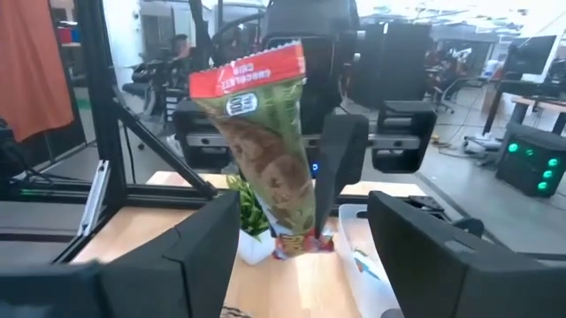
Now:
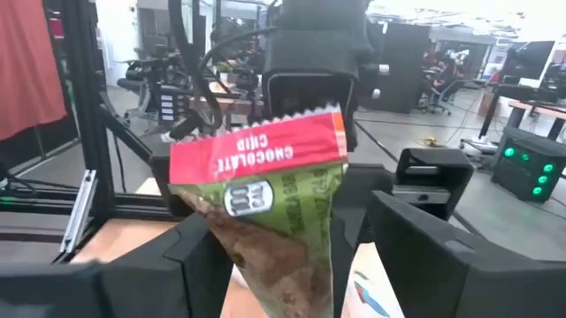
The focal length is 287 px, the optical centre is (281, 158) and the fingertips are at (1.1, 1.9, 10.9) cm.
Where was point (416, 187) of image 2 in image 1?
[392, 135]
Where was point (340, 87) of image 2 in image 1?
[324, 49]
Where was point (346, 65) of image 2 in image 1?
[328, 30]
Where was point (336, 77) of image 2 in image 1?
[321, 39]
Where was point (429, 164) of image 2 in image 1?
[404, 115]
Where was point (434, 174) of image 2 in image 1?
[409, 125]
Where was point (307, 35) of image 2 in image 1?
[298, 9]
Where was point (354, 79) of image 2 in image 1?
[335, 41]
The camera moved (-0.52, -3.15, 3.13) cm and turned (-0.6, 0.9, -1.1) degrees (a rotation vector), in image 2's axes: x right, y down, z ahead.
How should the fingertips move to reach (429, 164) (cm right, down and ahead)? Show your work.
Same point in image 1: (404, 115)
Lens distortion: small
Corrected for the turn = (404, 115) rotated by (0.6, -0.9, 1.1) degrees = (400, 115)
Shift in y = 115 - 164 = -49 px
Pixels from centre = 115 - 158 = -43 px
Depth = (focal length · move down - pixels from centre · move ahead) / shift = (287 · (-3.15) - (-43) · 3.13) / (-49) = (-904.05 - (-134.59)) / (-49) = -769.46 / (-49) = 15.7 cm
Right of the camera = (x - centre x) · depth / focal length = (429 - 281) · 15.7 / 287 = 8.1 cm
Down from the camera = (y - centre y) · depth / focal length = (164 - 158) · 15.7 / 287 = 0.3 cm
From the fingertips = (right, down, depth) - fingertips = (8.1, 0.3, 15.7) - (1.1, 1.9, 10.9) = (7.0, -1.6, 4.8) cm
Between the fingers? no
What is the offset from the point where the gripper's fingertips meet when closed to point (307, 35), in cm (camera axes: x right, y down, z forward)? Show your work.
Same point in image 1: (298, 9)
Lens distortion: small
Corrected for the turn = (298, 9) rotated by (0.6, -0.9, 1.1) degrees = (296, 6)
Shift in y = 6 - 35 = -29 px
Pixels from centre = 6 - 158 = -152 px
Depth = (focal length · move down - pixels from centre · move ahead) / shift = (287 · (-3.15) - (-152) · 3.13) / (-29) = (-904.05 - (-475.76)) / (-29) = -428.29 / (-29) = 14.8 cm
Right of the camera = (x - centre x) · depth / focal length = (307 - 281) · 14.8 / 287 = 1.3 cm
Down from the camera = (y - centre y) · depth / focal length = (35 - 158) · 14.8 / 287 = -6.3 cm
From the fingertips = (right, down, depth) - fingertips = (1.3, -6.3, 14.8) - (1.1, 1.9, 10.9) = (0.2, -8.2, 3.9) cm
Between the fingers? no
